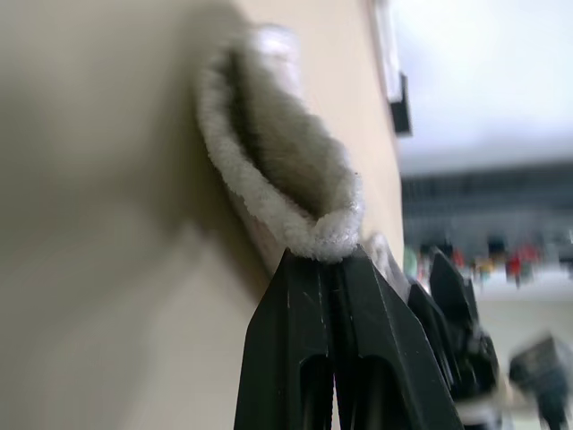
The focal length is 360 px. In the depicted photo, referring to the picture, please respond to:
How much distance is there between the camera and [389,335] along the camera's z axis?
6.1cm

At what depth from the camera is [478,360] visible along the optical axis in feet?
0.879

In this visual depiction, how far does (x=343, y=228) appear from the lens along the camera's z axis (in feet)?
0.234

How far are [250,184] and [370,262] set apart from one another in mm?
35

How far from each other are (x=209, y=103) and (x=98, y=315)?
6.1cm

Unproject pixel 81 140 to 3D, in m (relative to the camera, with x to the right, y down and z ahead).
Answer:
(-0.043, -0.016, 0.073)

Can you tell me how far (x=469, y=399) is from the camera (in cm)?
26.6

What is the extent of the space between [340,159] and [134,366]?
0.067 m

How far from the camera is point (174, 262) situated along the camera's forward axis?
0.090m

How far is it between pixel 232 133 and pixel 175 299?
0.047 meters

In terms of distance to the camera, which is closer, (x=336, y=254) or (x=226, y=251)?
(x=336, y=254)

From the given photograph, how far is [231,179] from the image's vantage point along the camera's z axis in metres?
0.093

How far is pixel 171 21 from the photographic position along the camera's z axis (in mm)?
96

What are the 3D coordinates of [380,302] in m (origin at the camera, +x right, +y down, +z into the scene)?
(0.018, 0.016, 0.066)

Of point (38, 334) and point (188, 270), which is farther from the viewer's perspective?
point (188, 270)

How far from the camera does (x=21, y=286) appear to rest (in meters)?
0.061

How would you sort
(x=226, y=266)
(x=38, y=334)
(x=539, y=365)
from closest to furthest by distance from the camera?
(x=38, y=334) < (x=226, y=266) < (x=539, y=365)
